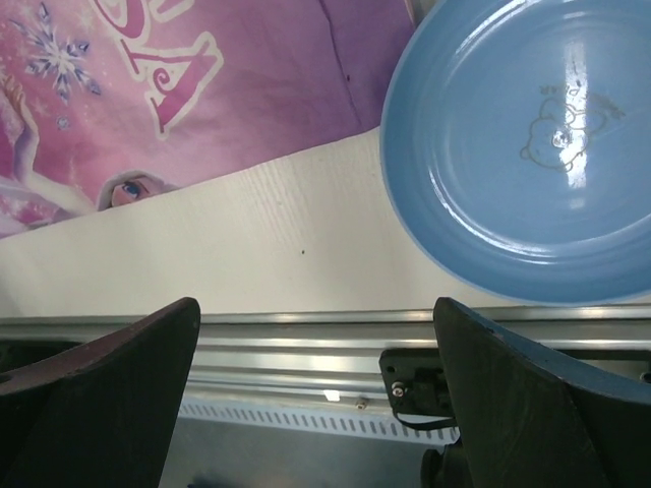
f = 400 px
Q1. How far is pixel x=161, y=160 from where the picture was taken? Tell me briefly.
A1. It's roughly 308 millimetres from the lens.

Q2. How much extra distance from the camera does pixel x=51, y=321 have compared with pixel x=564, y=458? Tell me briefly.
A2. That's about 426 millimetres.

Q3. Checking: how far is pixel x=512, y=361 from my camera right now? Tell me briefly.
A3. Somewhere near 88 millimetres.

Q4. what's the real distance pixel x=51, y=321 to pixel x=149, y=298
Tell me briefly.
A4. 189 millimetres or so.

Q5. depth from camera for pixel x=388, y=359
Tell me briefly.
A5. Around 341 millimetres.

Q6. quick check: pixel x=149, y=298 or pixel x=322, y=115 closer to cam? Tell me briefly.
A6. Closer: pixel x=322, y=115

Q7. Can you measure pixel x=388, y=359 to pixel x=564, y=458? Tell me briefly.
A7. About 277 millimetres apart.

